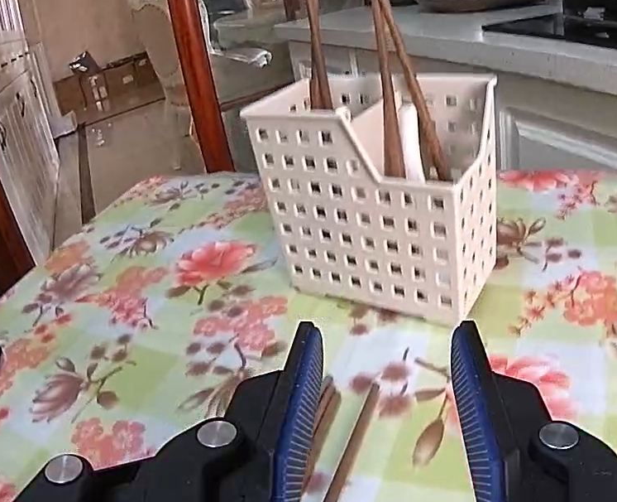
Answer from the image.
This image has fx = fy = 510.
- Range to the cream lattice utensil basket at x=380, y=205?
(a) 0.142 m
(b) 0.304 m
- (b)
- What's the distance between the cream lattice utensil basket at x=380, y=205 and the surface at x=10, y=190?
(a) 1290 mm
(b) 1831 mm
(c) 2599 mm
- (b)
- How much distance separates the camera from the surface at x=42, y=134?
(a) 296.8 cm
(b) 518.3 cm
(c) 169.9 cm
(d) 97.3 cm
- (a)
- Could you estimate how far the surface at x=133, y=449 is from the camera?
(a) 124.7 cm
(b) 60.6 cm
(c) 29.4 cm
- (c)
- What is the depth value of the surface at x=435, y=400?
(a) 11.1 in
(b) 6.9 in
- (a)
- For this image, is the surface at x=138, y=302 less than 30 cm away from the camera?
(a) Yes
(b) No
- (b)
